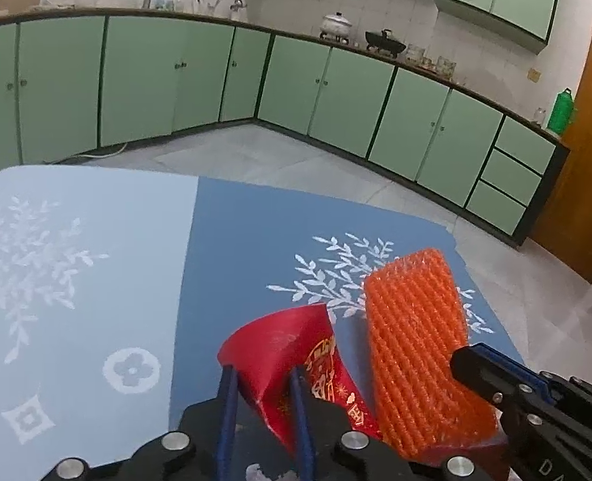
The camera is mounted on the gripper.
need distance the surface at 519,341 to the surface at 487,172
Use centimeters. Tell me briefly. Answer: The real-world distance between the surface at 519,341 and the surface at 487,172 is approximately 113.6 centimeters.
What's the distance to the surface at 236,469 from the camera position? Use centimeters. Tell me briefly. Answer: From the viewpoint of this photo, the surface at 236,469 is 13.8 centimeters away.
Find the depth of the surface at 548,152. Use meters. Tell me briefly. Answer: From the lens, the surface at 548,152 is about 1.627 meters away.
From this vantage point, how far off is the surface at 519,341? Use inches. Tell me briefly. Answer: From the viewpoint of this photo, the surface at 519,341 is 45.0 inches away.
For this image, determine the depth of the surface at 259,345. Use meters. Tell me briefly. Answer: From the viewpoint of this photo, the surface at 259,345 is 0.121 meters away.
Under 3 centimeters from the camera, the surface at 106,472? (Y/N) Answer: N
